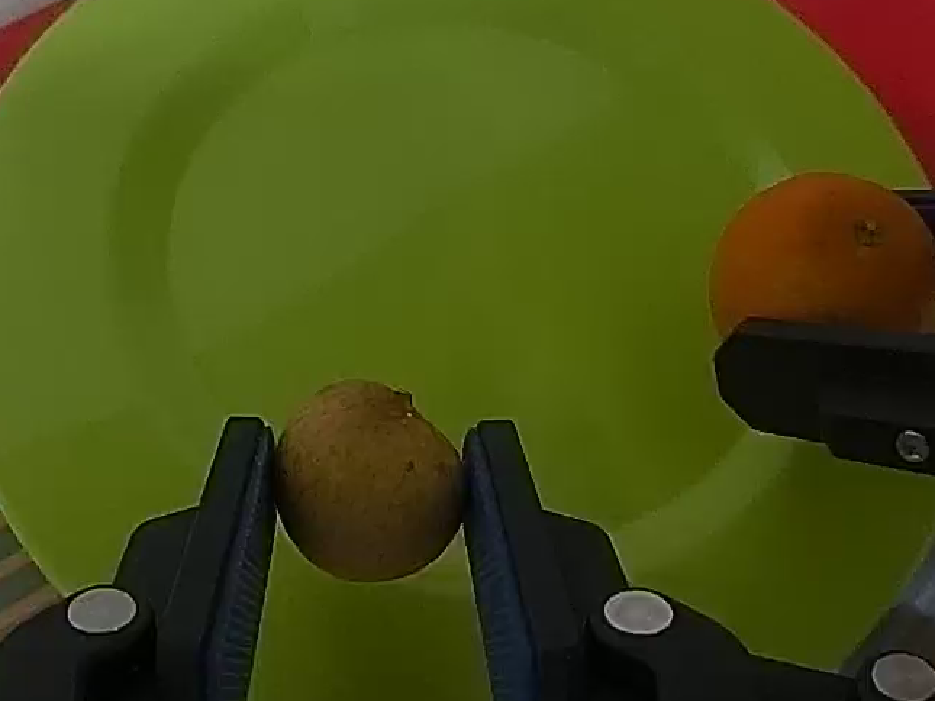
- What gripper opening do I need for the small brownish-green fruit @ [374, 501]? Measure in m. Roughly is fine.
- The small brownish-green fruit @ [374, 501]: about 0.02 meters.
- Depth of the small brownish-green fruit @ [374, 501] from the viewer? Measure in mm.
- 104 millimeters.
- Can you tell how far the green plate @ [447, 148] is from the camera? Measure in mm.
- Depth: 202 millimeters.
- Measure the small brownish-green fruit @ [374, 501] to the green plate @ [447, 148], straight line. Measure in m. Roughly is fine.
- I'd say 0.11 meters.
